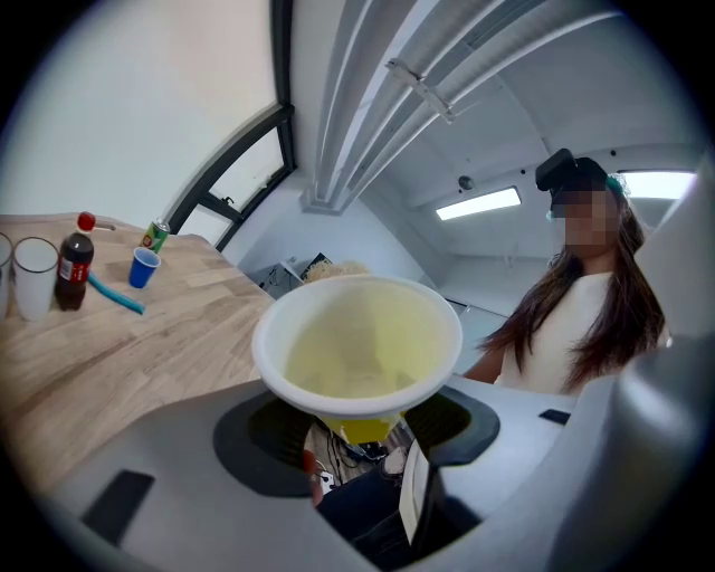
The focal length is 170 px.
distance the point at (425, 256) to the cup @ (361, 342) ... 3.84 m.
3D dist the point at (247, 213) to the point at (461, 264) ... 4.08 m.
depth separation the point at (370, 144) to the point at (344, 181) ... 0.74 m.
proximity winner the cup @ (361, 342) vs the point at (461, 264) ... The cup @ (361, 342).
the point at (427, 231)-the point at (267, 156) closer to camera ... The point at (267, 156).
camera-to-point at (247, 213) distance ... 1.60 m.
